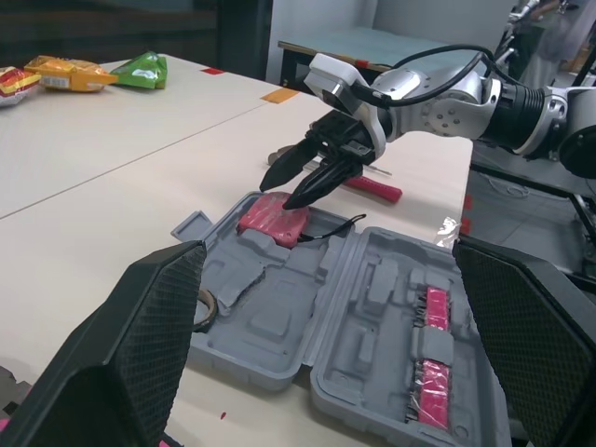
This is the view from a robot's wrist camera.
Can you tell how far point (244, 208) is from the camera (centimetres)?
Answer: approximately 36.6 centimetres
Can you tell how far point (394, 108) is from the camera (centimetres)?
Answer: approximately 36.6 centimetres
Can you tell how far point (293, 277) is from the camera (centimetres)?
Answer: approximately 30.8 centimetres
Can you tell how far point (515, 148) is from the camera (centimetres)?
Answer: approximately 36.6 centimetres
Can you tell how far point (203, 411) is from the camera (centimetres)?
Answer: approximately 21.1 centimetres
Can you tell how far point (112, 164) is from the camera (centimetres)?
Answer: approximately 43.0 centimetres
